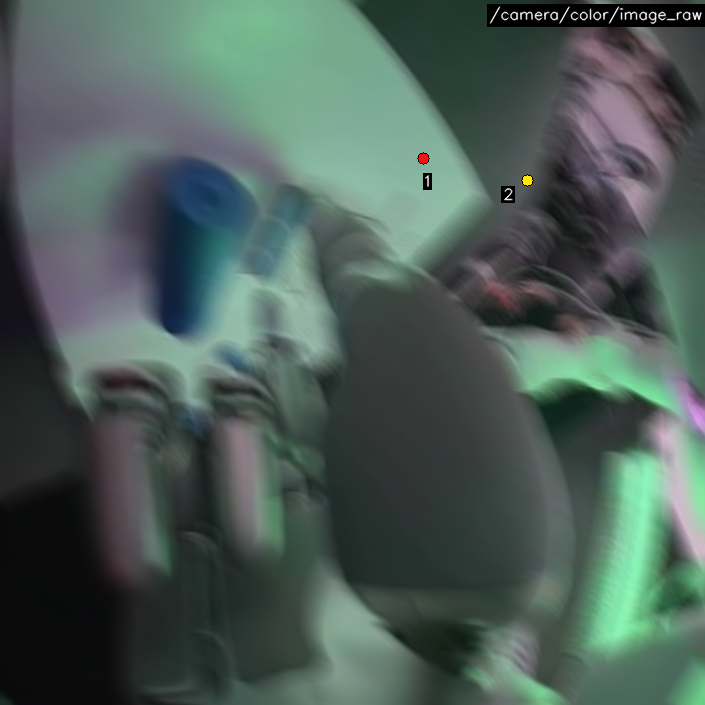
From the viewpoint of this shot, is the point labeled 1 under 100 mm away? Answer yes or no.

No

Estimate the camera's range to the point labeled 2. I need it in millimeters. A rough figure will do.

342 mm

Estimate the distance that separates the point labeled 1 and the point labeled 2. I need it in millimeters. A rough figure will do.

332 mm

